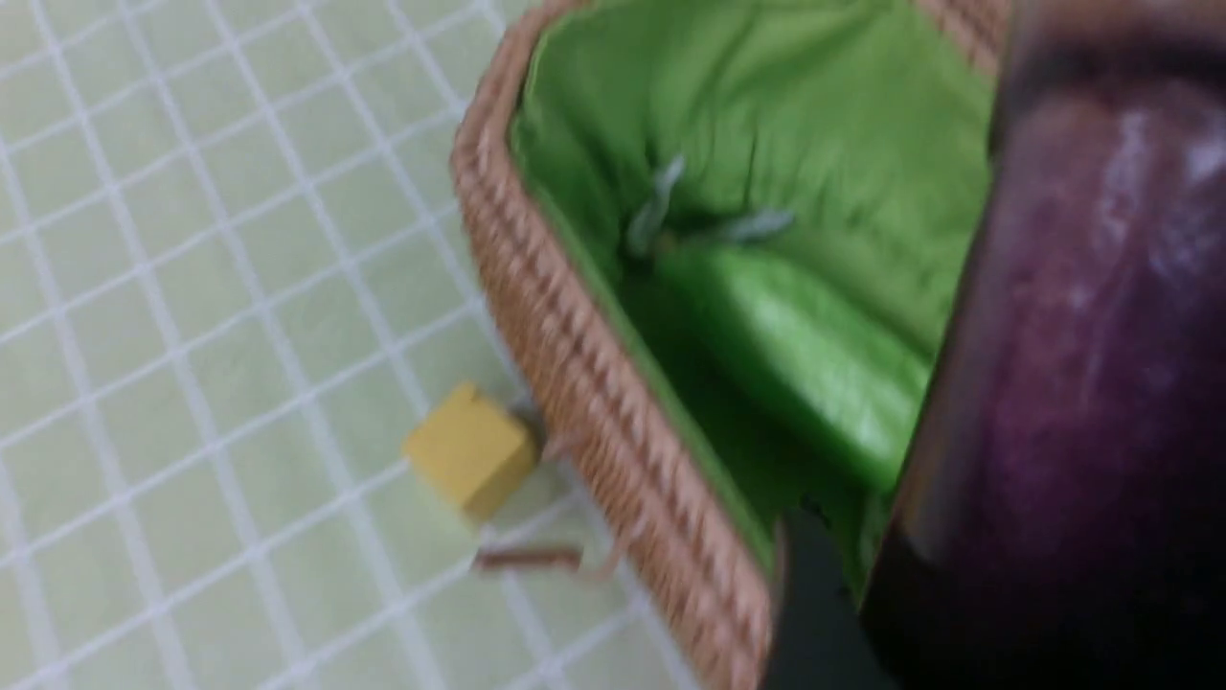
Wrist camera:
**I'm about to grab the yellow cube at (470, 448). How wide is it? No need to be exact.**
Around 4 centimetres across.

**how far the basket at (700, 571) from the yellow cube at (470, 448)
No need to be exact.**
Around 13 centimetres.

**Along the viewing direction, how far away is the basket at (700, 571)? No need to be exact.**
Around 22 centimetres.

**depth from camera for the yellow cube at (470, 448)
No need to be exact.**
Maybe 32 centimetres.

